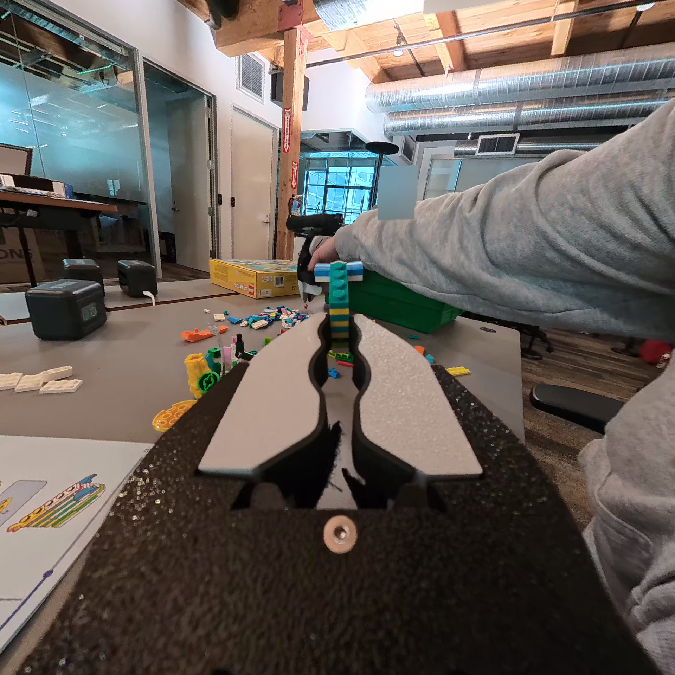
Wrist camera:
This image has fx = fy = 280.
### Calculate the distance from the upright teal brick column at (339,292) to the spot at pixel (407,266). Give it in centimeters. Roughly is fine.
33 centimeters

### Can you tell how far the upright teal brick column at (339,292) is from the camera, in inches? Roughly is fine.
5 inches

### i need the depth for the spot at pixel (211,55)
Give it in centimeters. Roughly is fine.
361 centimeters

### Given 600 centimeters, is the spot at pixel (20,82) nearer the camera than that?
yes

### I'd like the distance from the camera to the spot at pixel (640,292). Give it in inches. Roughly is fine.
11 inches

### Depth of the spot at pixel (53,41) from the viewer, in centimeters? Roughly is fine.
258 centimeters

